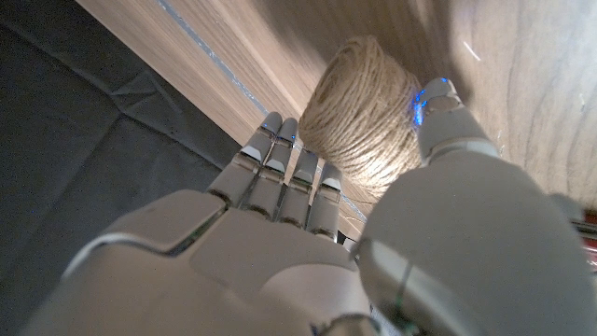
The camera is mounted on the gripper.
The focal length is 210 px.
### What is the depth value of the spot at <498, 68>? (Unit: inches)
4.7

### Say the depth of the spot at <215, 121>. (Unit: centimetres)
51.3

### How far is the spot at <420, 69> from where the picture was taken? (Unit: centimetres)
14.3

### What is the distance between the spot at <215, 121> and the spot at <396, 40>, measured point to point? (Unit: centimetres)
47.0

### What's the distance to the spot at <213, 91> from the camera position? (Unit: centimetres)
36.5

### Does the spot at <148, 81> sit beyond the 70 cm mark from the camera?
no

